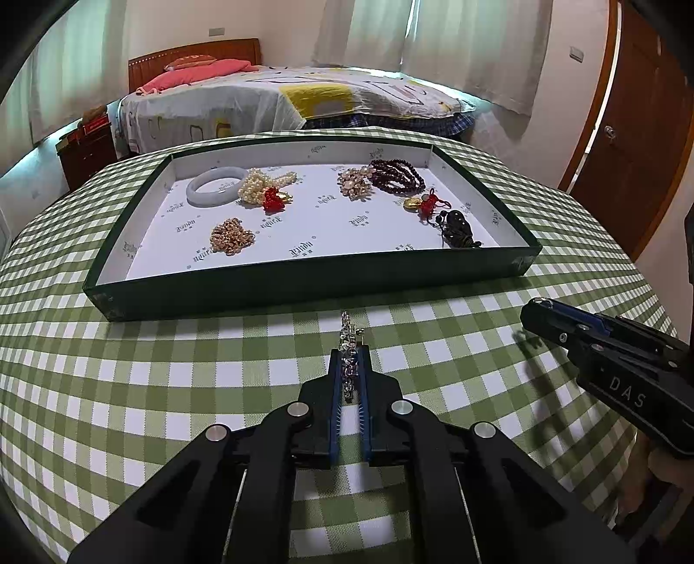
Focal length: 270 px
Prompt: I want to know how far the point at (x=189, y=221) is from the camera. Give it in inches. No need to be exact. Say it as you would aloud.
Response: eight inches

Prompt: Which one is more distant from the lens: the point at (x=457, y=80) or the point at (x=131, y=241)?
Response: the point at (x=457, y=80)

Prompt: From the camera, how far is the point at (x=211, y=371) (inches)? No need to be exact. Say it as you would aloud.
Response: five inches

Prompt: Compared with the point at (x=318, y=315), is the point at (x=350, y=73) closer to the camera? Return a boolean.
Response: false

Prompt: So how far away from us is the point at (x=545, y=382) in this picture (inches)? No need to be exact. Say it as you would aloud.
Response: five inches

